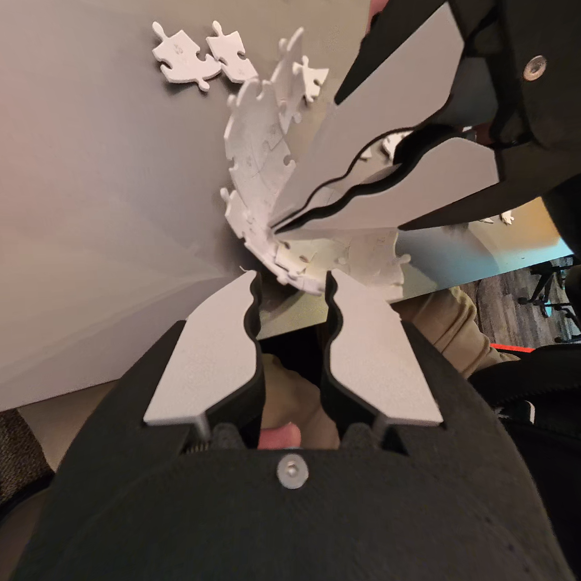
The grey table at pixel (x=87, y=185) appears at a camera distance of 11.2 cm.
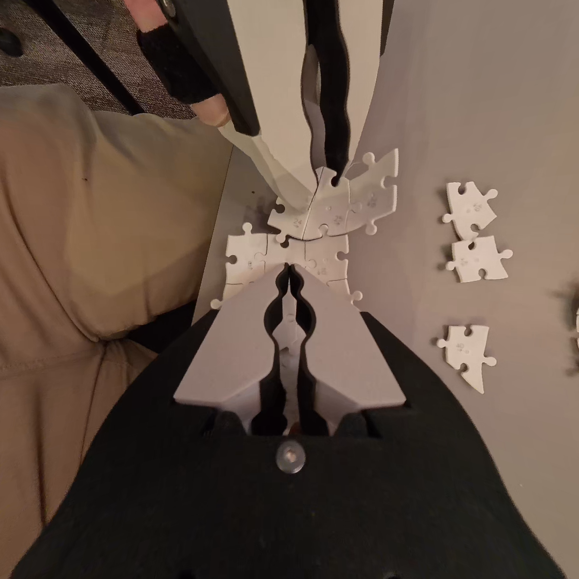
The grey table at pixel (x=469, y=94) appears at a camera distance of 15.7 cm.
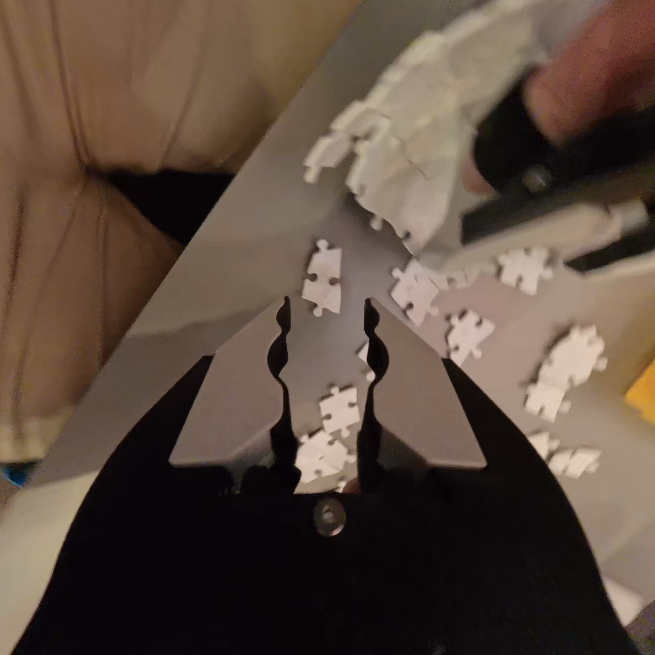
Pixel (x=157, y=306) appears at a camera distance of 16.6 cm.
